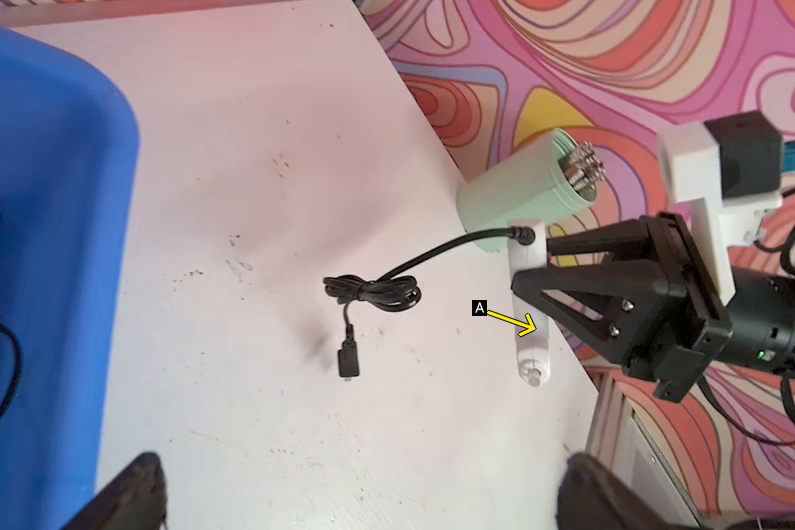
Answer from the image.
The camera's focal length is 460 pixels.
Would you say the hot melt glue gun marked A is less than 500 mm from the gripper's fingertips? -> Yes.
